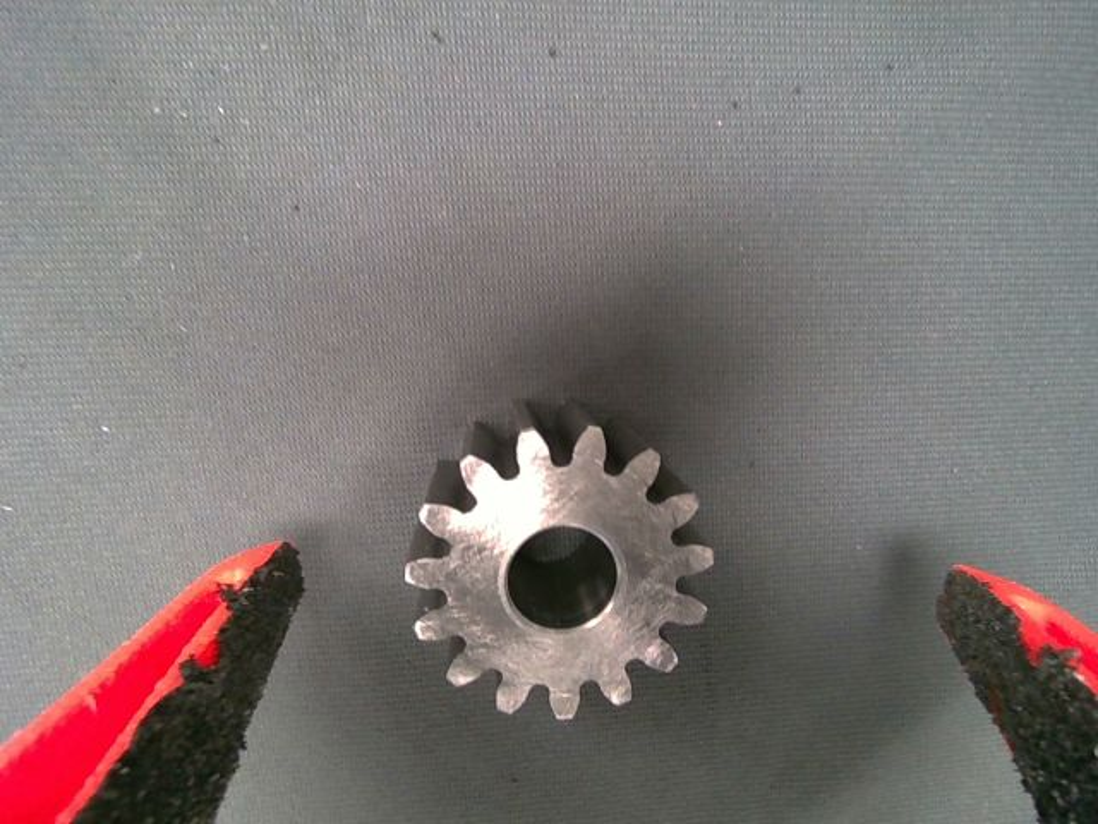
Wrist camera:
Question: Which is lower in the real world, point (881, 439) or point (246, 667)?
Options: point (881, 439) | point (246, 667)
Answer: point (881, 439)

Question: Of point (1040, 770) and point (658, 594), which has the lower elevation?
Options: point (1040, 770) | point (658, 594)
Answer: point (658, 594)

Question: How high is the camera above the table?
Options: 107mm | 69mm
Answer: 107mm

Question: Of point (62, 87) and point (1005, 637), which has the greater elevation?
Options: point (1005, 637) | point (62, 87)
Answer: point (1005, 637)

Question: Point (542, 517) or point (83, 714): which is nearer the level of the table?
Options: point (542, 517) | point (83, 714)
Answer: point (542, 517)

